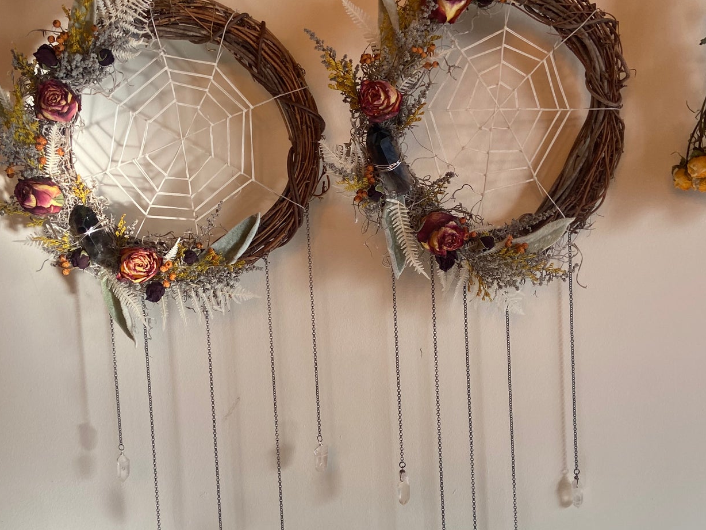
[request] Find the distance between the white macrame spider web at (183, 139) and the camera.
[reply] approximately 77.7 cm
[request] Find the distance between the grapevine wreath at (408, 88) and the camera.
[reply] approximately 71.1 cm
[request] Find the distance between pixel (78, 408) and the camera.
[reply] approximately 81.5 cm
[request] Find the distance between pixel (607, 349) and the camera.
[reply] approximately 77.4 cm
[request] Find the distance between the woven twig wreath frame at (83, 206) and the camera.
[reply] approximately 73.1 cm
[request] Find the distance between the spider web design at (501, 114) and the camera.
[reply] approximately 75.6 cm
